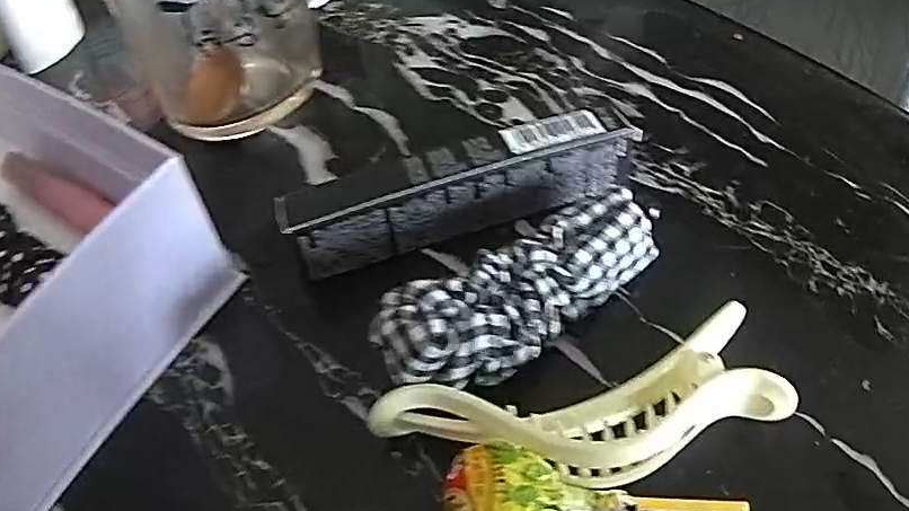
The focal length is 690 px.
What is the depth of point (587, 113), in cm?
22.6
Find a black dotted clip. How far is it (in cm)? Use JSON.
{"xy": [1, 253], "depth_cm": 20.1}
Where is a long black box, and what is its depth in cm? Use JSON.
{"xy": [458, 191], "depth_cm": 21.4}
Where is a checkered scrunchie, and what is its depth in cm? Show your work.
Position in the image: (514, 298)
Edge pixels: (495, 249), (544, 348)
Span in the image = sqrt((544 - 495)**2 + (348 - 249)**2) = 110 px
True span ~ 3.1 cm
Depth = focal length * true span / span in the image = 690 * 3.1 / 110 = 19.4 cm
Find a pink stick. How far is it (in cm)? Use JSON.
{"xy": [58, 179], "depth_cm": 23.5}
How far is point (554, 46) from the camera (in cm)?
29.5
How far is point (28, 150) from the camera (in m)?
0.261
